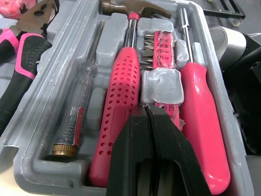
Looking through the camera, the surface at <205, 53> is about 135 millimeters away.
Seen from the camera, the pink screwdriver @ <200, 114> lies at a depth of 97 millimeters.
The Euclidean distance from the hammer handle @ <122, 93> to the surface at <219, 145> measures 62 millimeters.
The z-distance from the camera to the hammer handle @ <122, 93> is 103 millimeters.
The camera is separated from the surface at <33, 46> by 119 millimeters.
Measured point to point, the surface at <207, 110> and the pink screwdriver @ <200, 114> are 8 millimeters apart.
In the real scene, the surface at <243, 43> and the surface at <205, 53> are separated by 185 millimeters, point to point.
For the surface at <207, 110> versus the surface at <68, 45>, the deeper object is the surface at <68, 45>.
